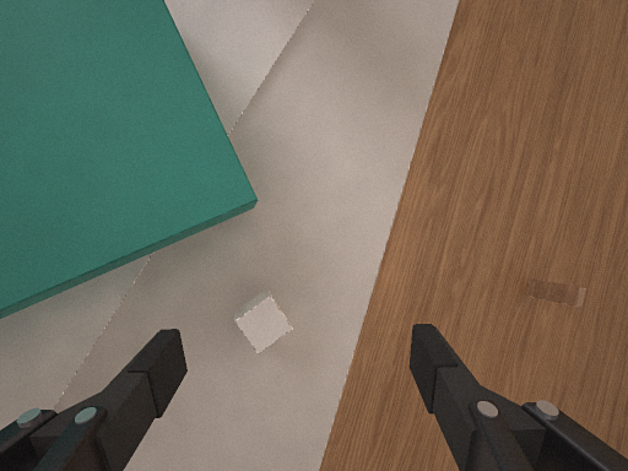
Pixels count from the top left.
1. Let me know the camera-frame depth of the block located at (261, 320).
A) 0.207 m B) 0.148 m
B
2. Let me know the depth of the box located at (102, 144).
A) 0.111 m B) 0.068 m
A
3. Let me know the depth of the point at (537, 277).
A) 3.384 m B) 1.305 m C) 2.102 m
B
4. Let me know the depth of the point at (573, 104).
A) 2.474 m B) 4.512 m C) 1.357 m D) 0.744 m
C
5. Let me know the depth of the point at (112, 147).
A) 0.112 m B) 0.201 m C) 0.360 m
A
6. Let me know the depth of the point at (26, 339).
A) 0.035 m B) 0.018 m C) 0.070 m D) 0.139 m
D
